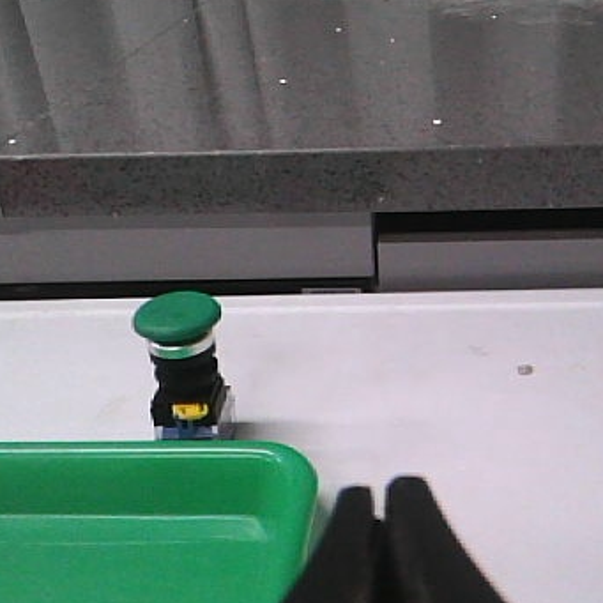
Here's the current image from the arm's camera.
The horizontal offset in the image from the tool tip to the green tray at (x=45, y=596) is 13.2 centimetres left.
Along where the gripper points, the separation between its tips and the green tray is 18.1 centimetres.
The horizontal offset in the image from the tool tip to the green button is 9.2 centimetres left.
To line the gripper up with the green tray in its own frame, it must move 15.2 centimetres down.
The depth of the green button is 37.7 centimetres.
